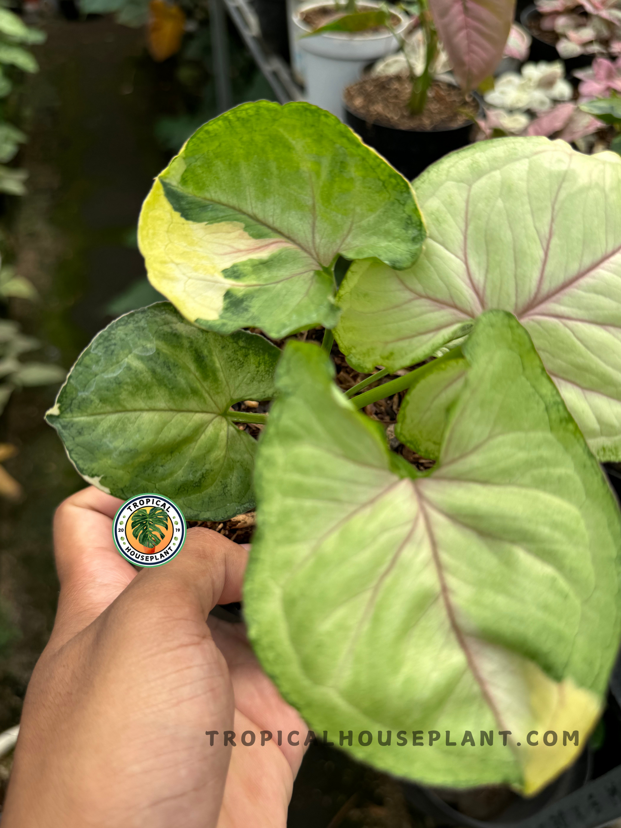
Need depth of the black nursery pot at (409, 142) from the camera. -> 80 cm from the camera.
